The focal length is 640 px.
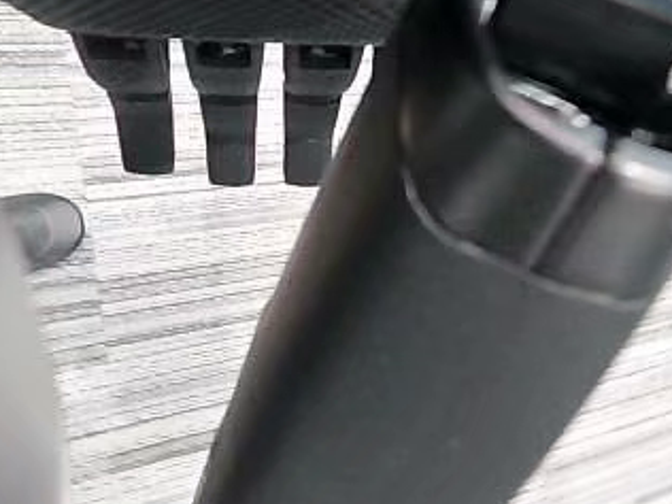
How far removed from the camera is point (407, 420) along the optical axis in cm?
7.1

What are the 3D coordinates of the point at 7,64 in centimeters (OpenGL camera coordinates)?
(-27.9, 15.9, -52.8)

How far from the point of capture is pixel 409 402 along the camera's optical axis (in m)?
0.069

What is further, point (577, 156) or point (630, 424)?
point (630, 424)

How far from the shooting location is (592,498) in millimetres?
819

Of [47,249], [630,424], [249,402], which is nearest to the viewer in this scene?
[249,402]

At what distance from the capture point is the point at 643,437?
84.5 centimetres

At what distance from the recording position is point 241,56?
119 mm

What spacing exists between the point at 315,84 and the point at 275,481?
7.9 centimetres

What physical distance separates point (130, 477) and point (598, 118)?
612 millimetres

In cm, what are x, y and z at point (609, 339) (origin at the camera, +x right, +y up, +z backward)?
(2.7, -0.9, -6.5)

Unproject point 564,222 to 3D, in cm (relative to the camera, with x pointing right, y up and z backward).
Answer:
(2.0, 0.3, -5.7)

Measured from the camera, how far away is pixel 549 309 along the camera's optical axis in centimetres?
6.2

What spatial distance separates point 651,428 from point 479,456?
2.914ft

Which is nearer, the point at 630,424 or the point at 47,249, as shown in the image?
the point at 47,249

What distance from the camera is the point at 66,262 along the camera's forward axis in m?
0.550

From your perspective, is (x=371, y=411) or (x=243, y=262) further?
(x=243, y=262)

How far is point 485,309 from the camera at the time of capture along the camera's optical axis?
0.062 m

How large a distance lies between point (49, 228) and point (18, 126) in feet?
0.311

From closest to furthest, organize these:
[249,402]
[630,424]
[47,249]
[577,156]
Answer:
[577,156], [249,402], [47,249], [630,424]

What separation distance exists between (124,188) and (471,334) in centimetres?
55.0

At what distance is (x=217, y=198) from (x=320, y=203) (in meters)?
0.558

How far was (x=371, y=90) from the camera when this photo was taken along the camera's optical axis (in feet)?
0.205
